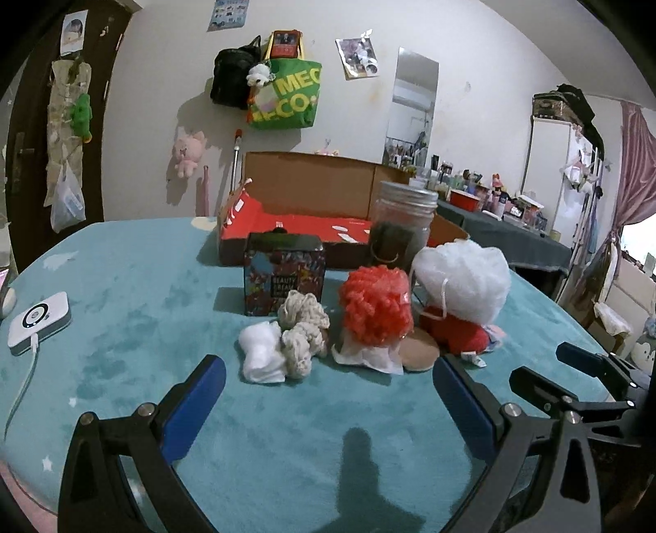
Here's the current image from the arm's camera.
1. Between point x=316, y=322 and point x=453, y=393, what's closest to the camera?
point x=453, y=393
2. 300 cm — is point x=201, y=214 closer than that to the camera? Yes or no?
yes
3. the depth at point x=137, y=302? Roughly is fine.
20 cm
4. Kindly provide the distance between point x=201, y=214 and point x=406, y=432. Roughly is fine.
144 cm
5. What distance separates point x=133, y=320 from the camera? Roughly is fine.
18 cm
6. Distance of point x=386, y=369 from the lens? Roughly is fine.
17 cm
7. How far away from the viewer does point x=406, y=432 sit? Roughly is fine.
13 cm
